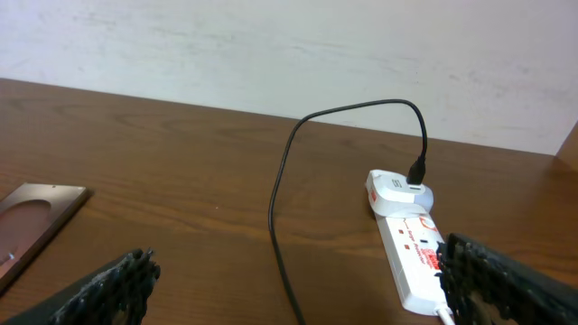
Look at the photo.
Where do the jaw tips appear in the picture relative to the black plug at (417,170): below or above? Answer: Below.
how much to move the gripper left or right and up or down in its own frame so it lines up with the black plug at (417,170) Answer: Right: 15.2 cm, down: 8.0 cm.
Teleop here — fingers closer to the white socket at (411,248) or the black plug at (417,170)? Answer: The white socket.
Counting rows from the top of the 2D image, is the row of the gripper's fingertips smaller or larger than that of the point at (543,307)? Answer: Smaller.
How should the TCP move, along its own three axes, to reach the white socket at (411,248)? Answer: Right: 12.9 cm, down: 13.8 cm, forward: 16.7 cm.
